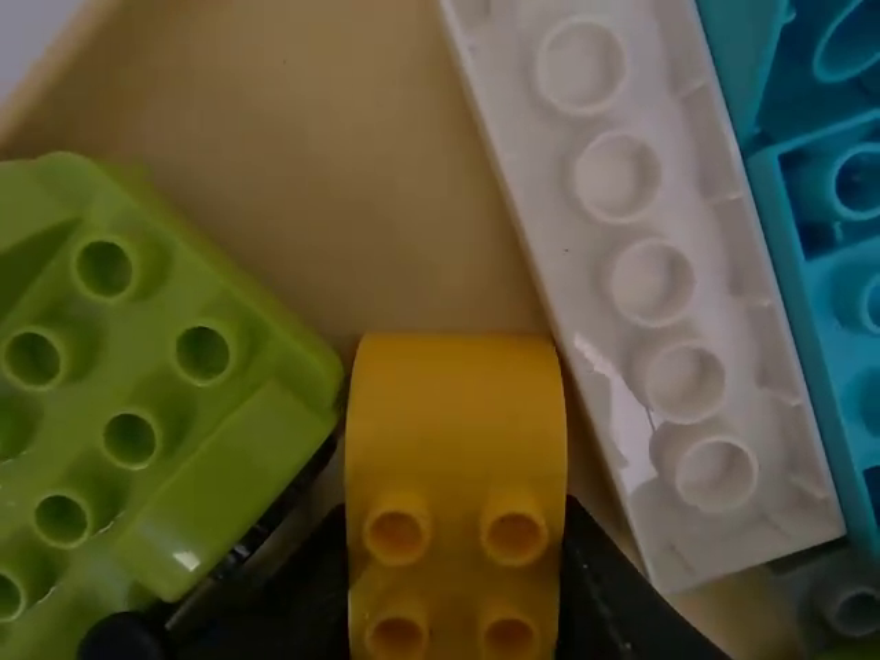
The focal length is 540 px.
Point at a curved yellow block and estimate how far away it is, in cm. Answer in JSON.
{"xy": [455, 442], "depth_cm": 7.5}
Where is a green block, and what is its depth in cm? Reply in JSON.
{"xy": [167, 398], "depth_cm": 7.3}
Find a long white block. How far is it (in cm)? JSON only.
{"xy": [646, 282], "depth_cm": 7.7}
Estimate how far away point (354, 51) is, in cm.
8.4
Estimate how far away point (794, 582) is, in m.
0.094
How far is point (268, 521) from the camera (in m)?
0.078
